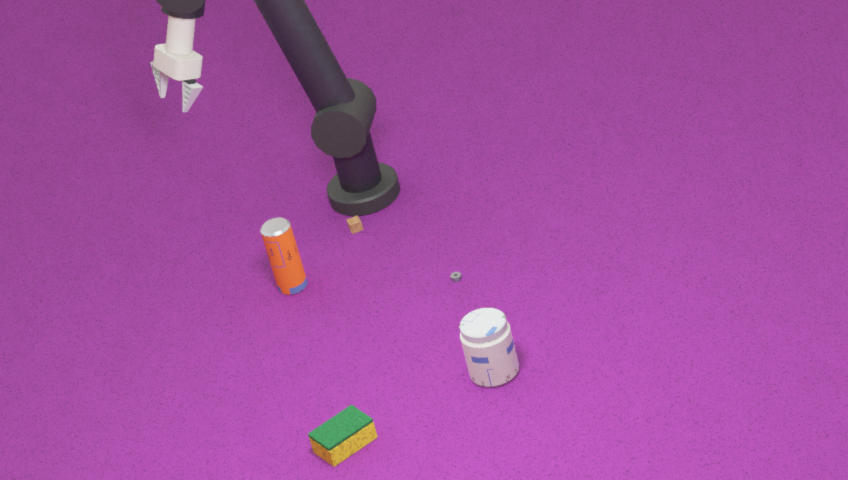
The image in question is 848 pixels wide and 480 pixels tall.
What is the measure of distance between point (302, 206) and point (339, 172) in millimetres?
119

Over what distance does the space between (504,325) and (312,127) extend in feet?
2.092

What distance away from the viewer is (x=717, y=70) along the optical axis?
158.84 inches

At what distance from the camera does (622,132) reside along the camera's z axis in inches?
154.64

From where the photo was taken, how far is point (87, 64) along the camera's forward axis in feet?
15.046

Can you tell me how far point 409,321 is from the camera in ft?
11.775

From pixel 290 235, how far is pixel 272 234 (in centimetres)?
3.4

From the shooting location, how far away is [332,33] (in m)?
4.470

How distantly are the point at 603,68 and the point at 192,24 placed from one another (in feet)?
2.708

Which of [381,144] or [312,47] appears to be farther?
[381,144]

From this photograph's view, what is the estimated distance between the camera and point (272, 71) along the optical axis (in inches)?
172.87

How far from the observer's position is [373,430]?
3.344 metres

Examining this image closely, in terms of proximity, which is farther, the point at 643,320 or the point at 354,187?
the point at 354,187

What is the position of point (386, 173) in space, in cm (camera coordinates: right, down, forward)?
(-6.9, -12.2, 391.5)

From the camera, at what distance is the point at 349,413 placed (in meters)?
3.357

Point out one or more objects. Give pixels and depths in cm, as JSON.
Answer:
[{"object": "sponge", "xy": [342, 435], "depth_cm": 331.6}]

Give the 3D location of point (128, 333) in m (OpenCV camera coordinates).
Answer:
(-0.515, 0.163, 3.732)

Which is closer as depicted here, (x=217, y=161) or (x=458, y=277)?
(x=458, y=277)
